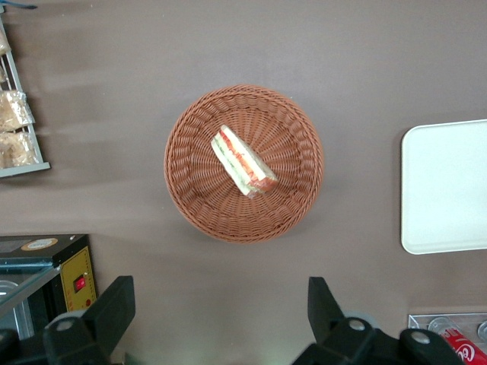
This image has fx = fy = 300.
width across the reddish-brown wicker basket at [262, 117] ... 29.0 centimeters
